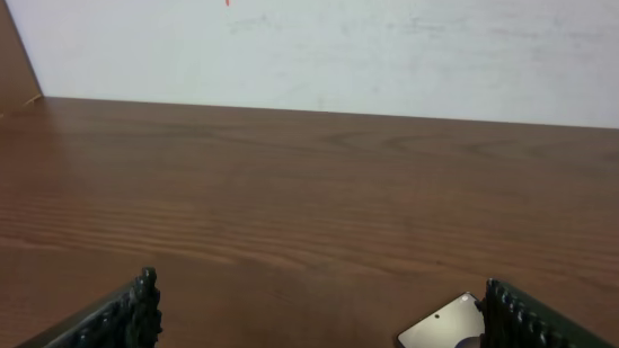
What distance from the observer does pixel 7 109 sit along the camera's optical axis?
630 millimetres

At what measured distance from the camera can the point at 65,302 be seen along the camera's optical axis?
29.9 cm

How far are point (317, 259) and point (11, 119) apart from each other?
574 mm

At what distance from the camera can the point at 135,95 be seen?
659 mm

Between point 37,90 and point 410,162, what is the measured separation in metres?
0.67

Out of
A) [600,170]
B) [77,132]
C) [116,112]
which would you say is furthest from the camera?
[116,112]

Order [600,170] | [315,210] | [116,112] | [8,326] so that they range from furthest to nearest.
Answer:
[116,112] → [600,170] → [315,210] → [8,326]

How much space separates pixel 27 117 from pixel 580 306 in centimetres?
77.2

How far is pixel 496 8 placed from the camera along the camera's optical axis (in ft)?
1.67

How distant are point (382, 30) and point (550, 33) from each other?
9.76 inches

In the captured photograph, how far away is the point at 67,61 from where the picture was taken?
644 millimetres

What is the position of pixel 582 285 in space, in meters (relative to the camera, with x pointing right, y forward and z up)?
(0.237, 0.302, -0.097)

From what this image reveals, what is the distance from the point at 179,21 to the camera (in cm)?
58.0

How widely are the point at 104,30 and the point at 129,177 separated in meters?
0.30

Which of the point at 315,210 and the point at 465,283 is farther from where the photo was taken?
the point at 315,210

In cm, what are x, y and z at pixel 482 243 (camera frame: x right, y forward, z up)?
(16.9, 34.8, -6.8)

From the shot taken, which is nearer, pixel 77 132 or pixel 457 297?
pixel 457 297

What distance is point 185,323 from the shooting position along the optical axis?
280mm

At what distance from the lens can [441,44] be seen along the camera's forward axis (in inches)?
21.41

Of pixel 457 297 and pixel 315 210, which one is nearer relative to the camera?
pixel 457 297

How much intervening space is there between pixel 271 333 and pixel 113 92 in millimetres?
568

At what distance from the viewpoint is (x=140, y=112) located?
624 millimetres

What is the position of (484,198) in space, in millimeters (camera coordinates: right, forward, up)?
(202, 412, -29)
